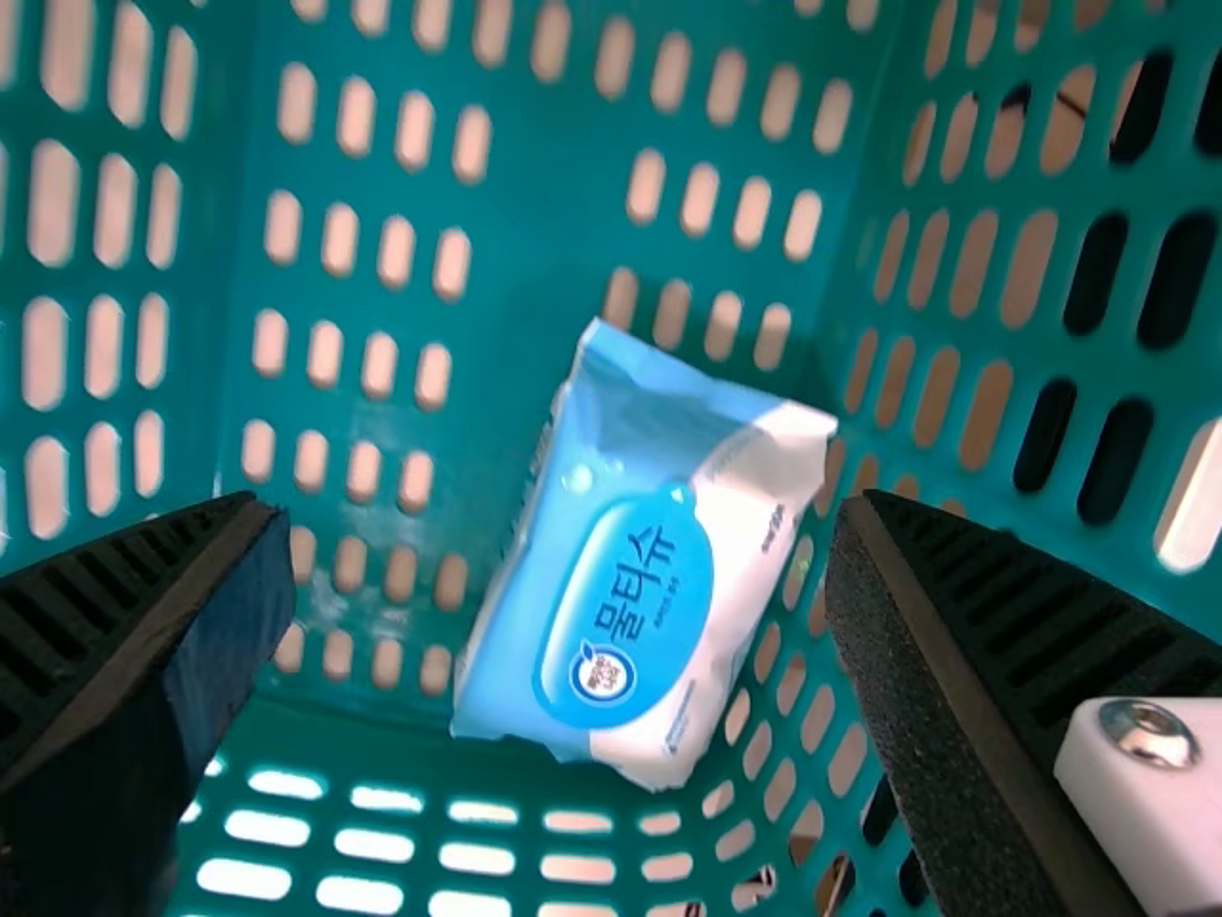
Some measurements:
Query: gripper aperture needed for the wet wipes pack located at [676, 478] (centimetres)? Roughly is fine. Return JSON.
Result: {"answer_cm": 8}
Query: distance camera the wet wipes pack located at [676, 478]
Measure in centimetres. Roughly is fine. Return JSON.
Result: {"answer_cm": 21}
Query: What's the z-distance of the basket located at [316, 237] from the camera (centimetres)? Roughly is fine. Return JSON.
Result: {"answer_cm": 24}
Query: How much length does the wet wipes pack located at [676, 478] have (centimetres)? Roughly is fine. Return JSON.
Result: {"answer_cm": 13}
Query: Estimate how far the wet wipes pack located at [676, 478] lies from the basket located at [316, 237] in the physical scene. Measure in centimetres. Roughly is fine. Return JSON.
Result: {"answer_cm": 14}
